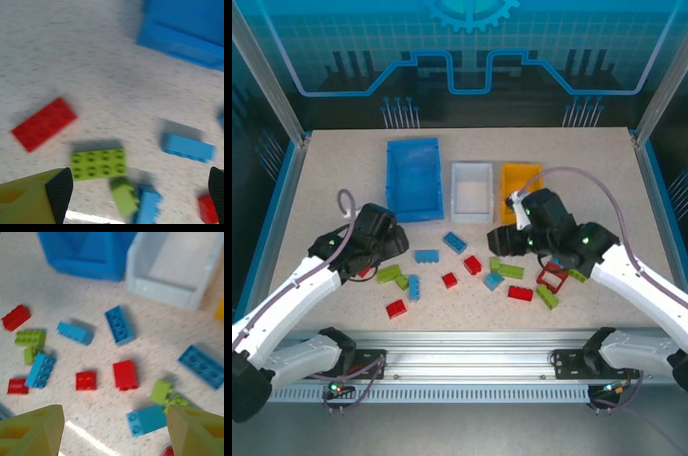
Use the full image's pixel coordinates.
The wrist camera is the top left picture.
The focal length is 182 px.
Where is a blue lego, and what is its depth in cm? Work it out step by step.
Pixel: (187, 147)
Endpoints: (160, 140), (214, 155)
Size in pixels = √((214 - 160)² + (155 - 140)²) = 56 px
Real size ≈ 7.0 cm
Distance from the camera = focal length × real size / size in pixels = 182 × 7.0 / 56 = 22.8 cm
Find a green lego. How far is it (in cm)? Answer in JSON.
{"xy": [98, 163], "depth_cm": 20.6}
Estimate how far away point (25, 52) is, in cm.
21.8
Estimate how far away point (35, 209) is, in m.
0.063
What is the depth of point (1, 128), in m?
0.205
